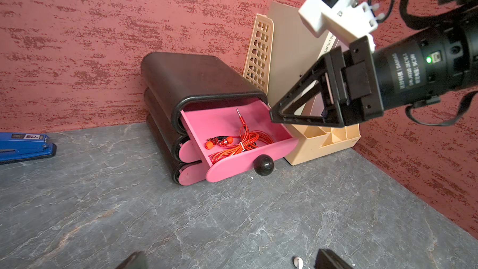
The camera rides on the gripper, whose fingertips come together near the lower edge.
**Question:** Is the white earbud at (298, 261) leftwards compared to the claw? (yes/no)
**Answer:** no

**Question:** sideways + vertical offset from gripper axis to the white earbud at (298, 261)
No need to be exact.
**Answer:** right 11 cm, down 19 cm

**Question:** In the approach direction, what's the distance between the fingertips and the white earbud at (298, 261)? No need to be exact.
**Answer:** approx. 13 cm

